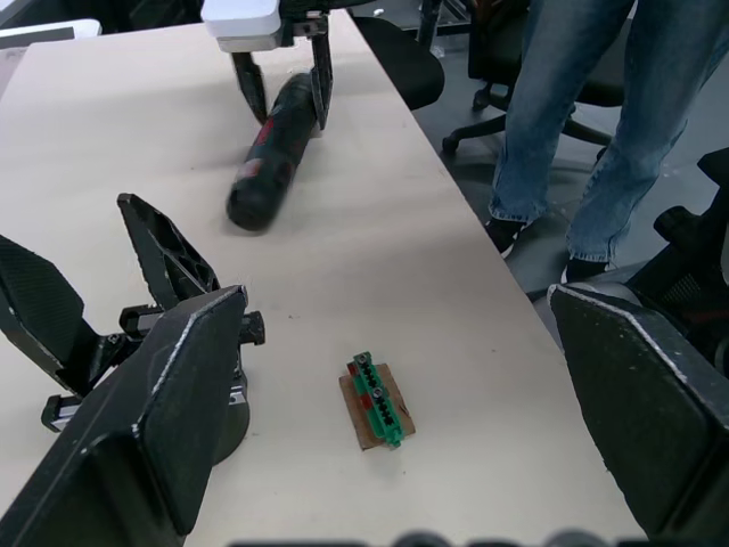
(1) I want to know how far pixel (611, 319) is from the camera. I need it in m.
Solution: 0.078
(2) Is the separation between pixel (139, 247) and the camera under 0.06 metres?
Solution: Nope
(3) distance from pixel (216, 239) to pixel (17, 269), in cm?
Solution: 17.6
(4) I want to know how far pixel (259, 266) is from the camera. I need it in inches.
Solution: 11.7
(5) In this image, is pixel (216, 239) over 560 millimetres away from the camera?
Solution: Nope
